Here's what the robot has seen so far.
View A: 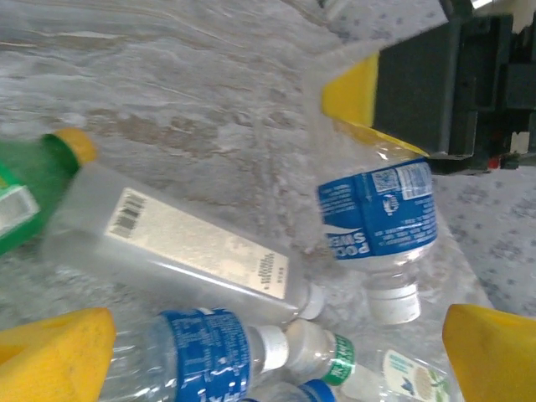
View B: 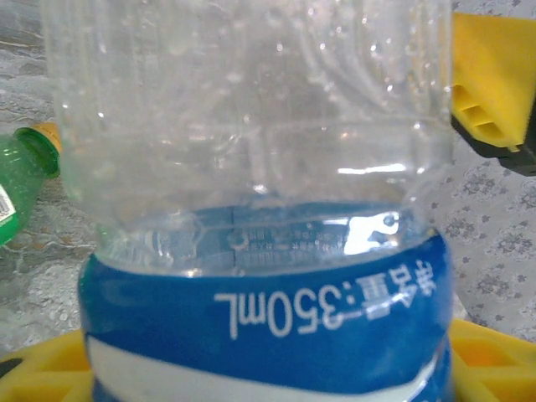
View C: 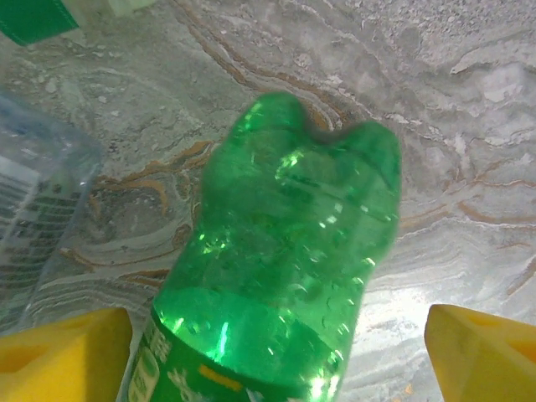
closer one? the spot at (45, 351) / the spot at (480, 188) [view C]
The spot at (45, 351).
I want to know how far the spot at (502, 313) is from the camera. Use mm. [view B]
About 585 millimeters.
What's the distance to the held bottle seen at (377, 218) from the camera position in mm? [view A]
About 176 millimeters.
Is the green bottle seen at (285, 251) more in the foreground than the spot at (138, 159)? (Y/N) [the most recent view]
Y.
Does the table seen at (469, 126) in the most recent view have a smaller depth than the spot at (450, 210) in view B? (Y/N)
Y.
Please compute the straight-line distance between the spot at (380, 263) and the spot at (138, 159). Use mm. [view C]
About 108 millimeters.
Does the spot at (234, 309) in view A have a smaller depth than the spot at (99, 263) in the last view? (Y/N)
N.
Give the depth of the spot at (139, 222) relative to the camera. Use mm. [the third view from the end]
About 193 millimeters.
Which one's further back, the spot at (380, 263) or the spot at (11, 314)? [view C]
The spot at (380, 263).
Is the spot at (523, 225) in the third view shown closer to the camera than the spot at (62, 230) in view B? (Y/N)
Y.
